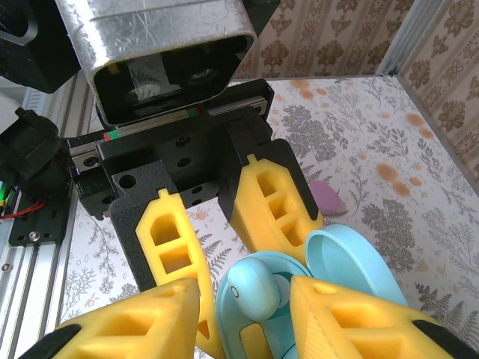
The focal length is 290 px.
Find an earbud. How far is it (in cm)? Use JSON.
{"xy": [251, 283], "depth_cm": 8.9}
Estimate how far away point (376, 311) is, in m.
0.07
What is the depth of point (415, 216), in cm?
50.1
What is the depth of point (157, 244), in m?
0.12
